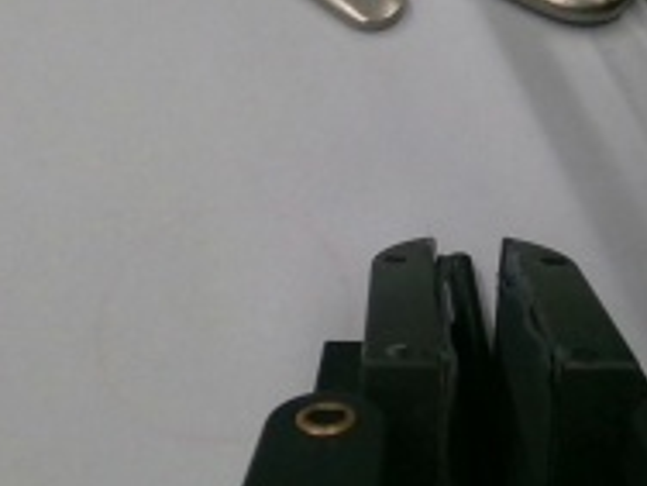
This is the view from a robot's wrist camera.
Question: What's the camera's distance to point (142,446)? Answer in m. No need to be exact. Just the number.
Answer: 0.11

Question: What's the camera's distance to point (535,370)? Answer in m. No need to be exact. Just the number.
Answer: 0.07

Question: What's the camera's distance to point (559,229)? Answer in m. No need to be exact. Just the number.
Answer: 0.12

